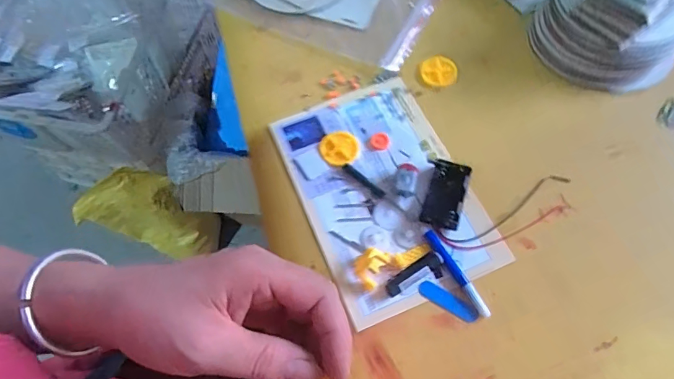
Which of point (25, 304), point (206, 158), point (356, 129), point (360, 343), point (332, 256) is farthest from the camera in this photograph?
point (206, 158)

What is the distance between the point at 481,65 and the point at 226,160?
577mm

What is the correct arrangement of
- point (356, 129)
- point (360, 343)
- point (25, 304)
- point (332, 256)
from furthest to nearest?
point (356, 129)
point (332, 256)
point (360, 343)
point (25, 304)

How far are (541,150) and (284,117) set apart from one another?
0.24m

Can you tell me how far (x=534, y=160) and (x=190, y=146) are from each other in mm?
696

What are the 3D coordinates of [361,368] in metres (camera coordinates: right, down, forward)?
(0.018, 0.130, 0.316)

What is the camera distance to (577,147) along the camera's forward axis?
383mm

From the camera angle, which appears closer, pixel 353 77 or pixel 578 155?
pixel 578 155

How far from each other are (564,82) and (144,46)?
2.542 ft

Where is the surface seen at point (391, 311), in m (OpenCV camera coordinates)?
(0.042, 0.094, 0.333)

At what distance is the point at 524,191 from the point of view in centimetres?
37.1

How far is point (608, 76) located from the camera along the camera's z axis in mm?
399

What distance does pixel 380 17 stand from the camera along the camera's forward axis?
46.6 cm

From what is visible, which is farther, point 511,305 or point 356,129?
point 356,129

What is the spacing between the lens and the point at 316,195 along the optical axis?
38.1cm

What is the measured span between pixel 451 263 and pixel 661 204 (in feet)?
0.60

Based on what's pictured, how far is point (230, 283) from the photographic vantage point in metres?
0.23

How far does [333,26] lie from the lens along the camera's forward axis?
1.543 feet

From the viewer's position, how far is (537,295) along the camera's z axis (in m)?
0.33

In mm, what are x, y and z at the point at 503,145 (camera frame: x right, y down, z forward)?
(152, -40, 394)

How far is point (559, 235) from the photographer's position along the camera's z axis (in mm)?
354

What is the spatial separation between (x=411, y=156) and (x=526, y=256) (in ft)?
0.41
